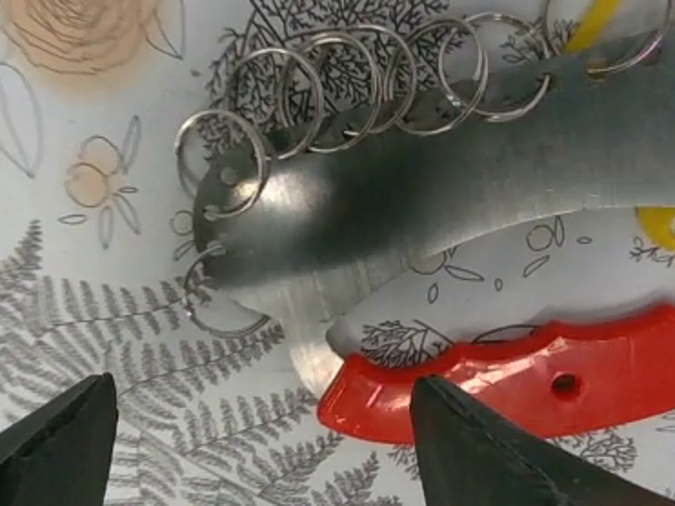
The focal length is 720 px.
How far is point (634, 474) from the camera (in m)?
0.180
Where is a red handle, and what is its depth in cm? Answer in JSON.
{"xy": [566, 381], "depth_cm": 17.2}
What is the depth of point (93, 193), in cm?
17.0
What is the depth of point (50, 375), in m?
0.190
